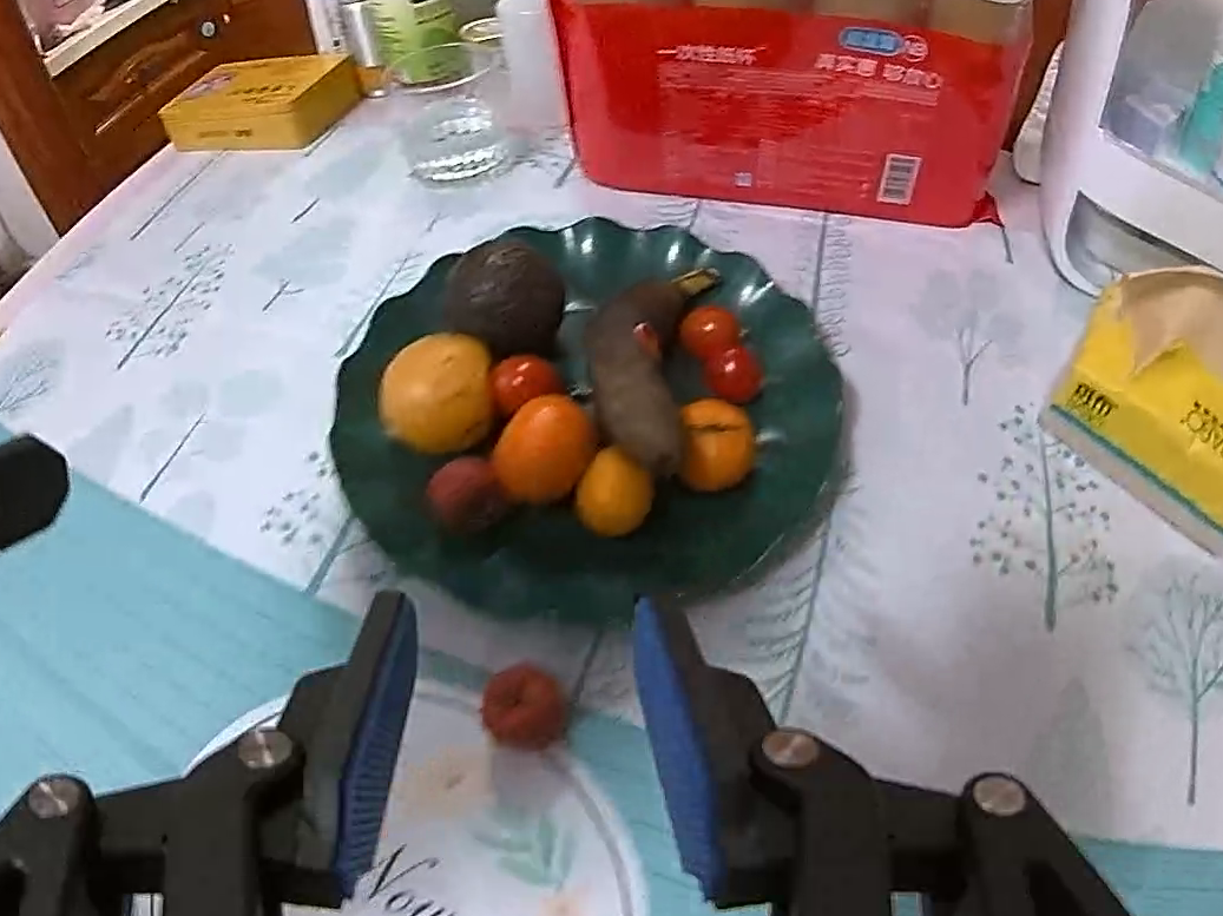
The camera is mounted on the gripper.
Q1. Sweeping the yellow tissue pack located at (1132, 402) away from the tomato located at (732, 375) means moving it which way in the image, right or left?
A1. right

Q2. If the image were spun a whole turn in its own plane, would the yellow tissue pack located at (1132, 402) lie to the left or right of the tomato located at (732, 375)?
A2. right

